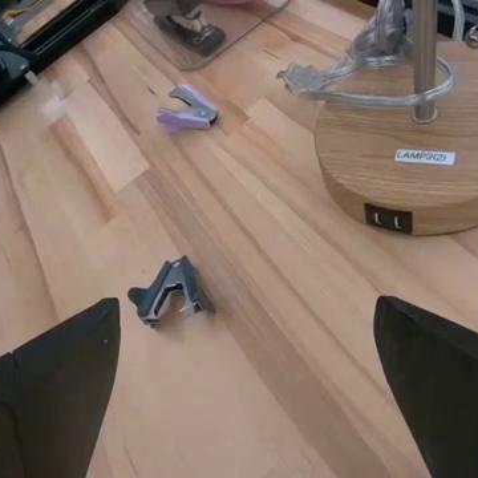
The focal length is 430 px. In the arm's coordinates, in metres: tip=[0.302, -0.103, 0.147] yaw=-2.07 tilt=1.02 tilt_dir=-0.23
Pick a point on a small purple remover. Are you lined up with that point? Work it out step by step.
Small purple remover: at (194, 118)
Spot straight below the gripper: (347, 431)
Offset right in the picture ~ -0.088 m
Offset up in the picture ~ 0.270 m
Picture right, in the arm's axes = (cos(yaw), sin(yaw)) = (cos(-2.07), sin(-2.07)) = (-0.479, -0.878)
Picture up, in the arm's axes = (-sin(yaw), cos(yaw)) = (0.878, -0.479)
Move = offset right * picture right + offset up * picture up = -0.088 * (-0.479, -0.878) + 0.270 * (0.878, -0.479) = (0.279, -0.052) m
New position = tip + move = (0.302, -0.103) + (0.279, -0.052) = (0.581, -0.155) m
Distance to move = sqrt(0.279**2 + (-0.052)**2) = 0.284 m
Lined up (within 0.02 m)? 0.284 >= 0.02, so no
